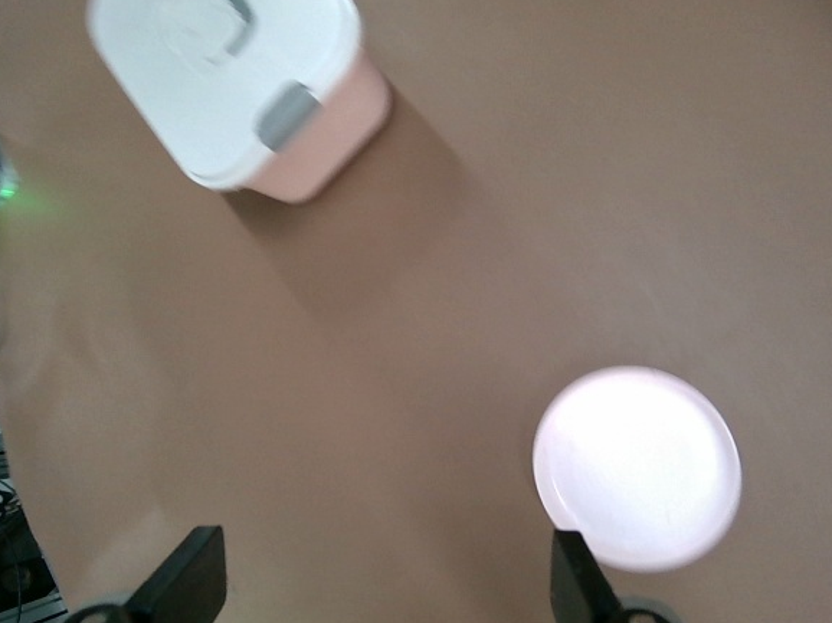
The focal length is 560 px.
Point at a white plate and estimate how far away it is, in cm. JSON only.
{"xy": [636, 466], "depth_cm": 53.9}
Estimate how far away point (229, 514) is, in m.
0.700
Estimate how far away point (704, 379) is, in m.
0.528
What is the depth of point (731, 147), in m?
0.537
